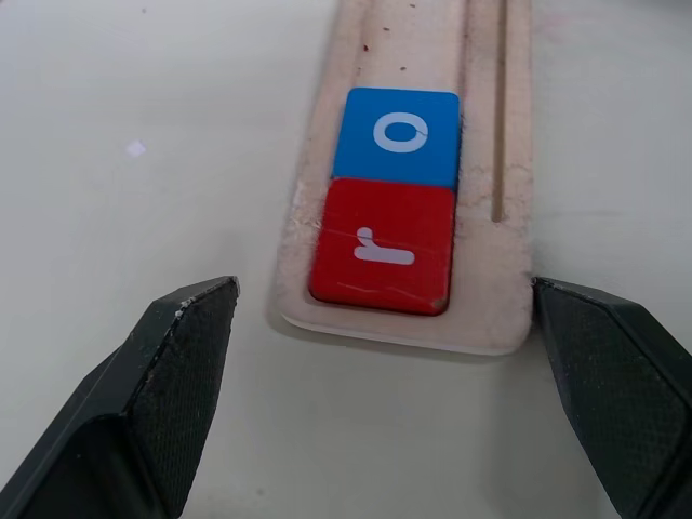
> Does the blue block at (400, 135) measure over 0.6 inches across? True or false?
True
> In the image, is the long narrow pale wooden tray at (467, 48) down or up with respect to the blue block at (400, 135)?
Up
